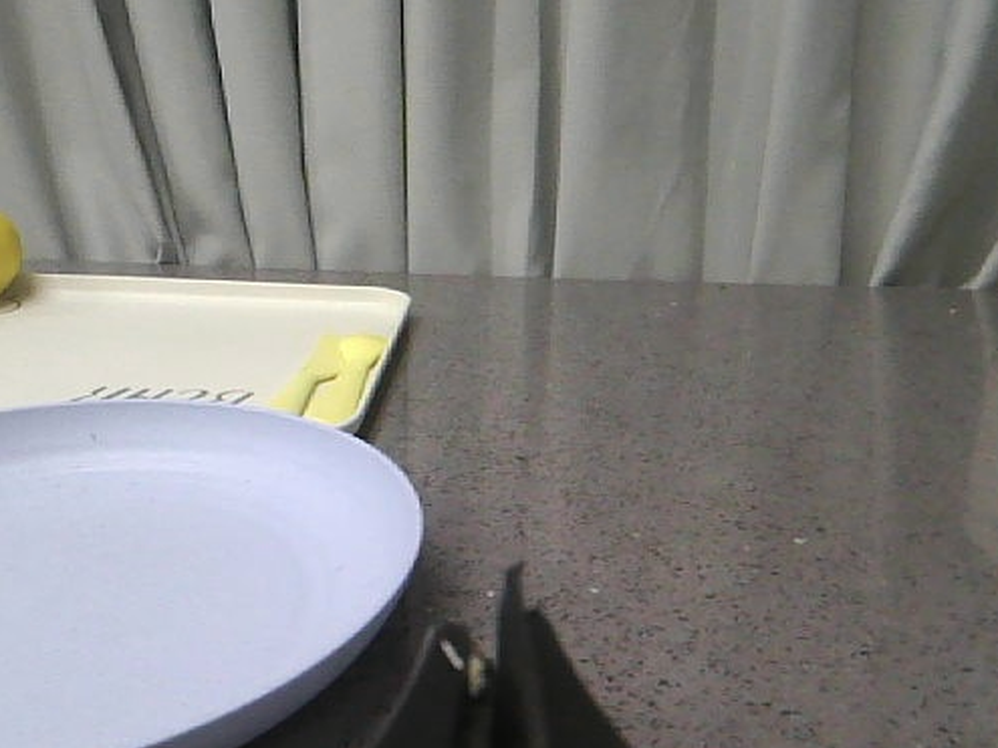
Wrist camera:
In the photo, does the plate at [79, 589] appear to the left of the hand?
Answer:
yes
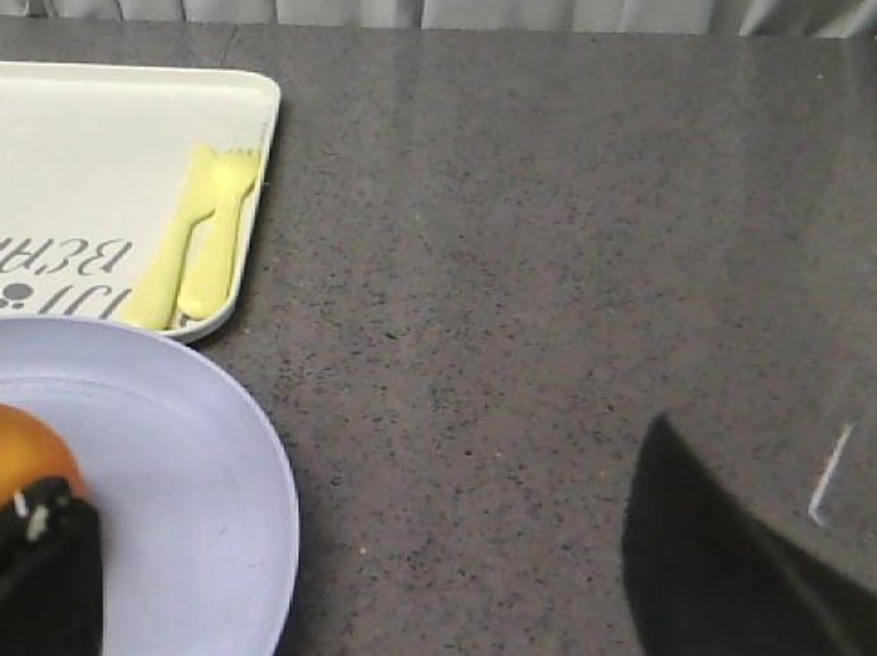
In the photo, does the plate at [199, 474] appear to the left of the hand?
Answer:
yes
